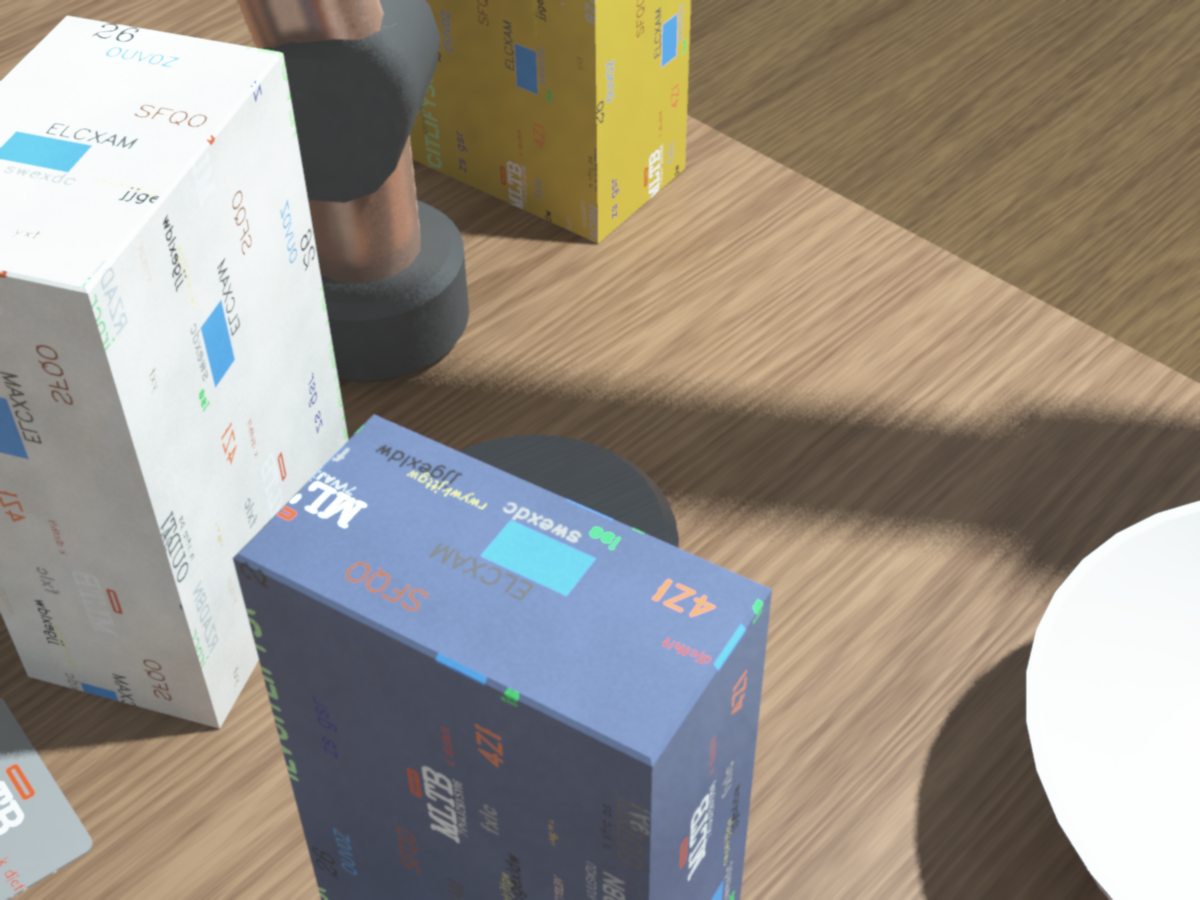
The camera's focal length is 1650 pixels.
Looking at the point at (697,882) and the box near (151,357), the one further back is the box near (151,357).
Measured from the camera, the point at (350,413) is 0.55 m away.
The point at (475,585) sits 0.27 m from the camera.
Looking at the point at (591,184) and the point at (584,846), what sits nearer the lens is the point at (584,846).
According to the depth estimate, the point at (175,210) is 0.38 m from the camera.
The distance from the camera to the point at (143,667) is 0.45 m.
